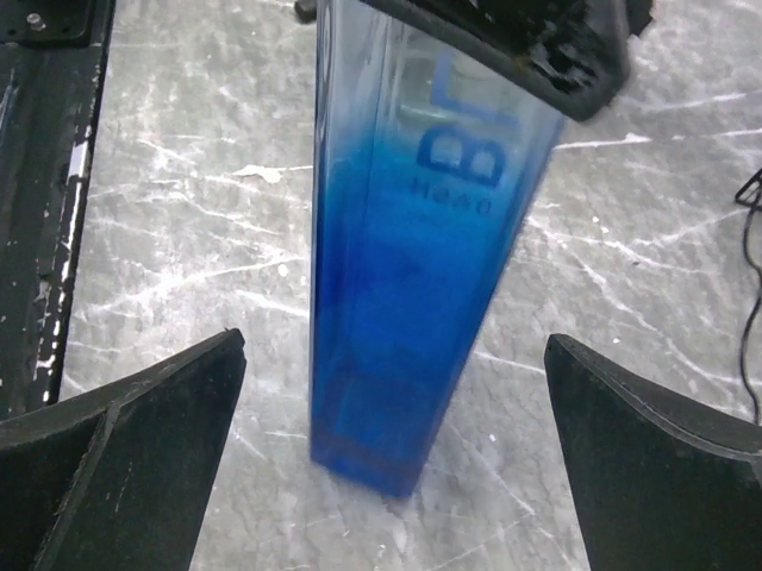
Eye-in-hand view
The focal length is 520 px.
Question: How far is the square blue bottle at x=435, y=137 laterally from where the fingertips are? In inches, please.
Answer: Maybe 0.5 inches right.

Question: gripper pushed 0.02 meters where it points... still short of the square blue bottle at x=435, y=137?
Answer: Yes.

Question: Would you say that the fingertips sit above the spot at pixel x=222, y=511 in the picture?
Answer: Yes.

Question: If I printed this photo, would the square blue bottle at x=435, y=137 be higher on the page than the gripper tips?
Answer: Yes.

